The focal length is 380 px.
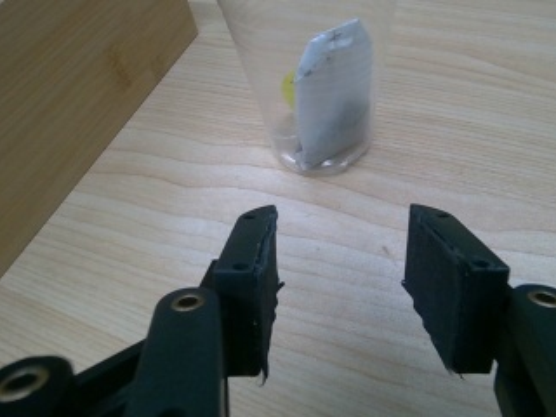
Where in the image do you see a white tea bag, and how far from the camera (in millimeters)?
(334, 91), 138 millimeters

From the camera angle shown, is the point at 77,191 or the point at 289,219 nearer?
the point at 289,219

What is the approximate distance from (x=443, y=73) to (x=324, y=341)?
0.512ft

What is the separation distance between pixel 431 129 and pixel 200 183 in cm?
11.4

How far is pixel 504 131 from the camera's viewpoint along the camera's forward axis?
0.171 meters

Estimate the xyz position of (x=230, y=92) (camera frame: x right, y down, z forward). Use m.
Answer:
(-0.026, -0.065, 0.213)

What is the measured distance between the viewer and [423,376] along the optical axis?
121 millimetres

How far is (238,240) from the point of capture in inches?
3.34

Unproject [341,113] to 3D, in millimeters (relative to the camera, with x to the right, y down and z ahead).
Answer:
(25, -38, 148)

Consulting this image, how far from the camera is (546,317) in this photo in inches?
2.27

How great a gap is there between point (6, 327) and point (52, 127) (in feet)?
0.274

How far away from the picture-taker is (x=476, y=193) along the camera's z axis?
15.5cm

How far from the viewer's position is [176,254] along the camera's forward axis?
0.161 meters

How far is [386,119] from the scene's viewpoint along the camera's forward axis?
0.186 metres

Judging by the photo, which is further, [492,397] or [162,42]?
[162,42]

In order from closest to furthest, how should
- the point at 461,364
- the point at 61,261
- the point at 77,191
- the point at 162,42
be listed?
the point at 461,364 → the point at 61,261 → the point at 77,191 → the point at 162,42

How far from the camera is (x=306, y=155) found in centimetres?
16.4

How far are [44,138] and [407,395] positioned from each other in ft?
0.578
